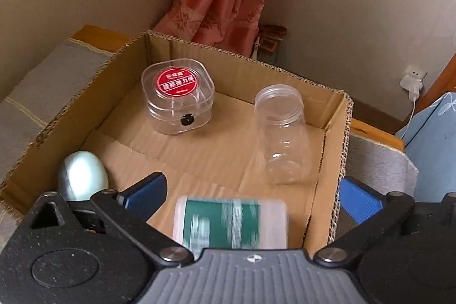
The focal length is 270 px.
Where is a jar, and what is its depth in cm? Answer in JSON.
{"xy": [284, 155], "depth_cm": 27.9}
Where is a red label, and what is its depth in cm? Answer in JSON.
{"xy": [176, 80], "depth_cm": 26.8}
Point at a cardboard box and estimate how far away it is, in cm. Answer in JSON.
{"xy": [210, 160], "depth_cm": 26.3}
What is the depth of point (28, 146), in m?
0.161
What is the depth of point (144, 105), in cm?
28.8
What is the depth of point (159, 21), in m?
0.691
